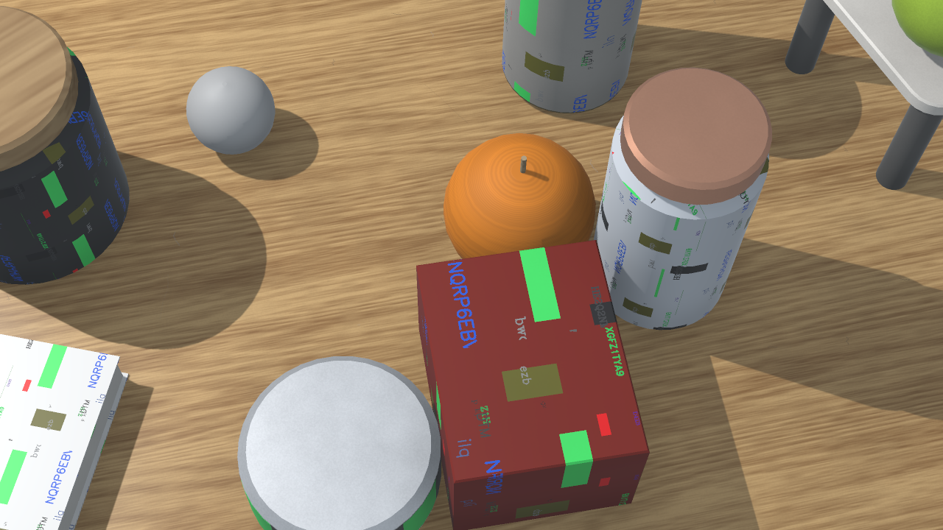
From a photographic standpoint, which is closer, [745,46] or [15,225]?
[15,225]

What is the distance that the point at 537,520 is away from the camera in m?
0.577

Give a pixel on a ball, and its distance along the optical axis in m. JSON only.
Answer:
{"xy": [230, 110], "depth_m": 0.633}

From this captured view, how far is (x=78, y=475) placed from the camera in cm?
57.1

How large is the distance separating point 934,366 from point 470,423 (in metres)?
0.231

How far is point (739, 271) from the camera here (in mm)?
639

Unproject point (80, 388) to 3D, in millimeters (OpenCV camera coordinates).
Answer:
(-171, 54, 583)

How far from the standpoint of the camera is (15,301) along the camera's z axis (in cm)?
62.5

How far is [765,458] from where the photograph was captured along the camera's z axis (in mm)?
593

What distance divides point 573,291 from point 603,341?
0.085ft

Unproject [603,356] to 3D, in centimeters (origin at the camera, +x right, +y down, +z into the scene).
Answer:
(5.4, 3.8, 54.6)

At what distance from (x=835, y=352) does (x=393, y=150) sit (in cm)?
23.5

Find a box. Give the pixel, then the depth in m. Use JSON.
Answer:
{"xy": [529, 385], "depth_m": 0.540}

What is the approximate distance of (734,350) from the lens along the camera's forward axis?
61.8 cm

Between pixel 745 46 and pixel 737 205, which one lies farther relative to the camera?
pixel 745 46

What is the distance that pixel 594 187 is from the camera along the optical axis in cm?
66.0

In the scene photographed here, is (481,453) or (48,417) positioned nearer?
(481,453)

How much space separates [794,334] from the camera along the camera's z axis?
0.623 metres

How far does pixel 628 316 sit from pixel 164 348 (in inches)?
8.41
